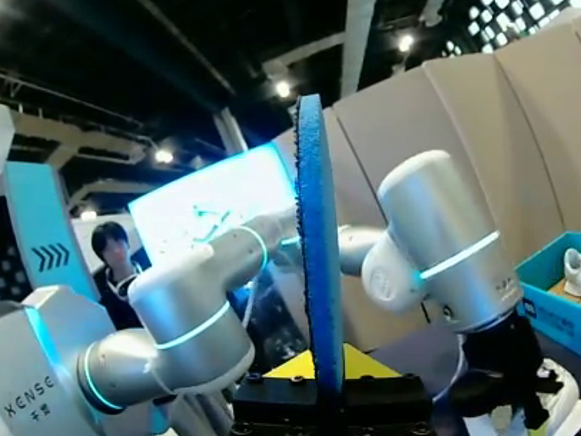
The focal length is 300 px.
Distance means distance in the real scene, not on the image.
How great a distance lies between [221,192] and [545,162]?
2.412 meters

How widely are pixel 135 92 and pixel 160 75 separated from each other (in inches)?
19.53

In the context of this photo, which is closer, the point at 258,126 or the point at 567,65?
the point at 567,65

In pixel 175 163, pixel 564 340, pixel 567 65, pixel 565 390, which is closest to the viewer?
pixel 565 390

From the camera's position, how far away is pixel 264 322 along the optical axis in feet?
7.483

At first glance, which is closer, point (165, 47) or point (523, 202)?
point (523, 202)

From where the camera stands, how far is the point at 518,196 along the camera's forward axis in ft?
5.448

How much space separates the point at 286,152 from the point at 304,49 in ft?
11.282

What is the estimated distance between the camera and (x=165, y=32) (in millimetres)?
3275

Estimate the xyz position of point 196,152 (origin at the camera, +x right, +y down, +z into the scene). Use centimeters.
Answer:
(-168.1, -116.7, 509.7)

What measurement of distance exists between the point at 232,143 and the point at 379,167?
3.582m

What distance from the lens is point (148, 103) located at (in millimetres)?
4355

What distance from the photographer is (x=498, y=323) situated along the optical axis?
0.756 ft

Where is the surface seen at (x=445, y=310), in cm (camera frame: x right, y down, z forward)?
(15.8, 9.5, 26.9)

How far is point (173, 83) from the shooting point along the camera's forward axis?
4240mm

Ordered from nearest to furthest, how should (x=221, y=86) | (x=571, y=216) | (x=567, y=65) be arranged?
(x=567, y=65) < (x=571, y=216) < (x=221, y=86)

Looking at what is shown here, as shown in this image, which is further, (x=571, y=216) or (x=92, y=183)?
(x=92, y=183)

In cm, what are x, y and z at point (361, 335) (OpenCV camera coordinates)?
(51.4, 87.7, 208.2)

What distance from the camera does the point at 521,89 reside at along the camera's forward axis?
1644 mm

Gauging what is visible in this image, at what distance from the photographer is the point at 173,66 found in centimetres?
391.3

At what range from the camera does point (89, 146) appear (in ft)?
14.366

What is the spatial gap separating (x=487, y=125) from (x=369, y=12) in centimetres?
354.9

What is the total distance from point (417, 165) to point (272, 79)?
5214mm
